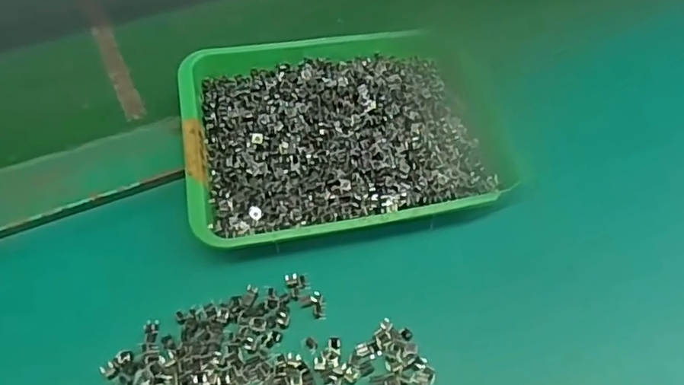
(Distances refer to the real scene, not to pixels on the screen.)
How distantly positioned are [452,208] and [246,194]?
0.128m

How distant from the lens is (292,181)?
36.6 centimetres

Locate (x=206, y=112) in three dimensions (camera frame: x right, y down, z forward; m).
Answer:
(-0.095, -0.056, 0.404)

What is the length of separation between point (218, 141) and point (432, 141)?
0.142 meters

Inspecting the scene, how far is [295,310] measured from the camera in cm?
33.0

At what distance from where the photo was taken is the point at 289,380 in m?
0.300

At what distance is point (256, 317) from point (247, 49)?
0.678 ft

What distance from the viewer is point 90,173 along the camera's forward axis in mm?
390

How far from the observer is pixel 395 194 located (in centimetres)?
36.4

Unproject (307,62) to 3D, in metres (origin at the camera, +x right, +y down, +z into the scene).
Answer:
(-0.026, -0.097, 0.428)

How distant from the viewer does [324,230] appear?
0.343 metres

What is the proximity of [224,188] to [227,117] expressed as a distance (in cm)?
5.6

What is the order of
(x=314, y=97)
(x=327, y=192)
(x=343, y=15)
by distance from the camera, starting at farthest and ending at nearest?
(x=343, y=15) > (x=314, y=97) > (x=327, y=192)

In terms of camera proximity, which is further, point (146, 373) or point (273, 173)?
point (273, 173)

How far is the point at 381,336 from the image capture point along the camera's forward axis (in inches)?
12.46

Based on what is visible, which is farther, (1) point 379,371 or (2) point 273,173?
(2) point 273,173

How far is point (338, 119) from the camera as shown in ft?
1.296

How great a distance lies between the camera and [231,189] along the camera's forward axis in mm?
366

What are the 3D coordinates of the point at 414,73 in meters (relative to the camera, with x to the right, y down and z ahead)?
(0.053, -0.088, 0.424)

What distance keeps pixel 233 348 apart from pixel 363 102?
18.9cm

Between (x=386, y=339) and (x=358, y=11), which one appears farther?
(x=358, y=11)

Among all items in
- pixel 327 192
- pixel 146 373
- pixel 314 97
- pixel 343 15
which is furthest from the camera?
pixel 343 15

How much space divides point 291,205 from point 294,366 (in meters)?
0.100
